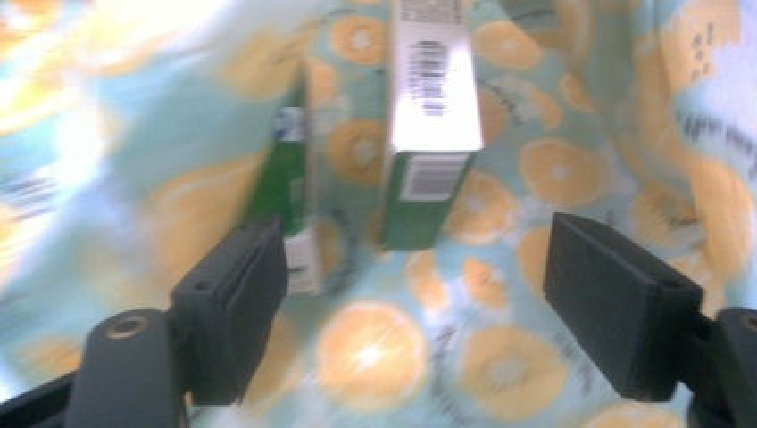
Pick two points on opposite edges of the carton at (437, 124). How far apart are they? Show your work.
Physical span ≈ 3.0 cm
Edges: (390, 122), (479, 127)
Apparent span = √((479 − 390)² + (127 − 122)²) = 89 px
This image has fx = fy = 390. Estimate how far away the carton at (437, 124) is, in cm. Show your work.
Depth = focal length × physical span ÷ apparent span = 390 × 3.0 ÷ 89 = 13.1 cm
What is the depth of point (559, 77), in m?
0.264
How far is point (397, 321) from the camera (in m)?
0.186
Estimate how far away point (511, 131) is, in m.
0.242
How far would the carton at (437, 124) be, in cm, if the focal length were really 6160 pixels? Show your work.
Depth = focal length × physical span ÷ apparent span = 6160 × 3.0 ÷ 89 = 207.6 cm
